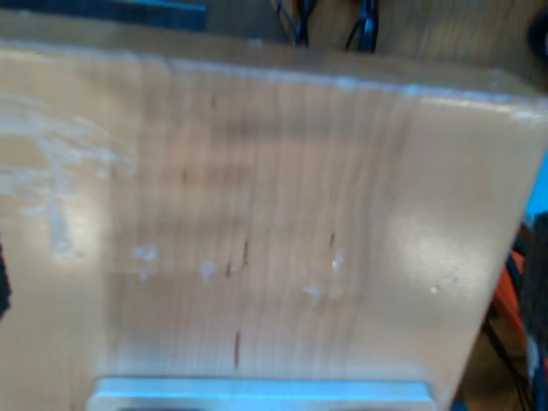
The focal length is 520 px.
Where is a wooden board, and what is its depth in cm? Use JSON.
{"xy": [225, 207], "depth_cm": 15.0}
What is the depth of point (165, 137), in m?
0.138
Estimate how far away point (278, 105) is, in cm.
13.7
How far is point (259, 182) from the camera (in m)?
0.147
